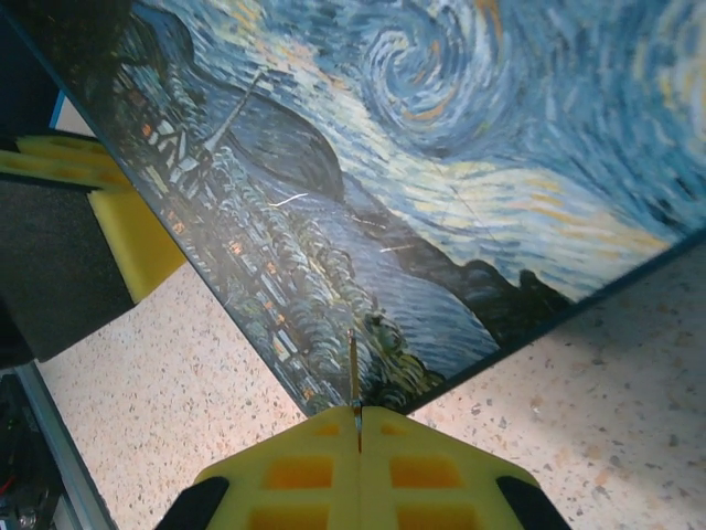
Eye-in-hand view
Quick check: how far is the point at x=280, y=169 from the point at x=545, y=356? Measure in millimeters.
The distance is about 103 millimeters.

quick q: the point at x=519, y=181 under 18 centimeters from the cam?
yes

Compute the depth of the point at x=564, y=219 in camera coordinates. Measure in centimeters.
I'd say 7.1 centimeters.

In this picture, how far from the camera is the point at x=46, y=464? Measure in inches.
Roughly 14.2 inches.

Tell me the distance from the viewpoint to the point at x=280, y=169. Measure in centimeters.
About 9.1 centimeters.

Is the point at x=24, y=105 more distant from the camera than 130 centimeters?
no

